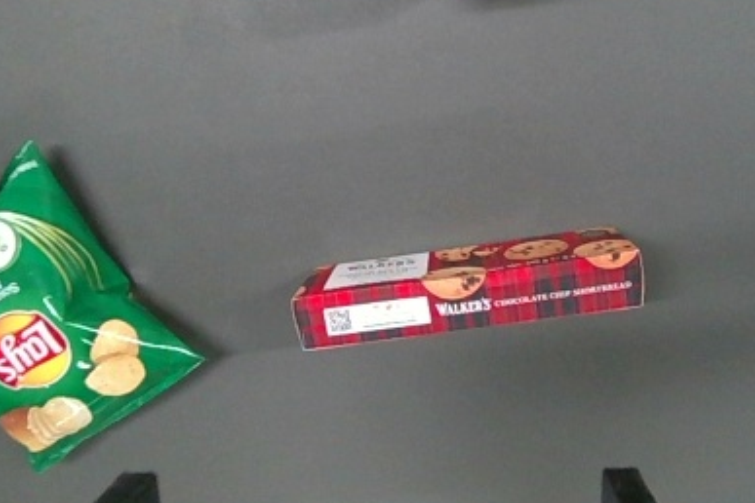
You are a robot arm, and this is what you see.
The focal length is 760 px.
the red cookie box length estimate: 24 centimeters
